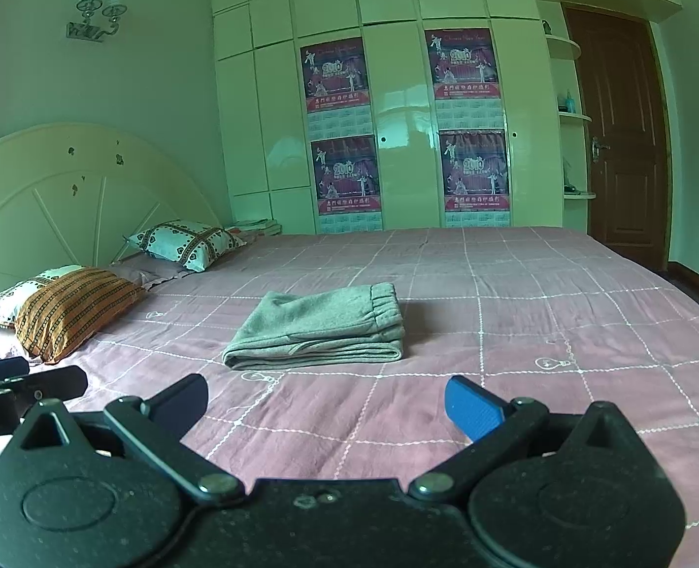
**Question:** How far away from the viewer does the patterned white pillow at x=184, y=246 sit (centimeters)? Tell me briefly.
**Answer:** Estimated at 123.8 centimeters.

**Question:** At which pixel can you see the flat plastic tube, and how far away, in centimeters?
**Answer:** There isn't a flat plastic tube in this view.

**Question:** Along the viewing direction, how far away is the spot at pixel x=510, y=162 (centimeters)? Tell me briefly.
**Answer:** The spot at pixel x=510, y=162 sits about 189.2 centimeters away.

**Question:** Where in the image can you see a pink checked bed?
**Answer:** x=534, y=312

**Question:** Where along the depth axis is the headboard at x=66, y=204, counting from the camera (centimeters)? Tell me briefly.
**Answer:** About 109.2 centimeters from the camera.

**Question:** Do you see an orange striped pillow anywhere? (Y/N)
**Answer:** Y.

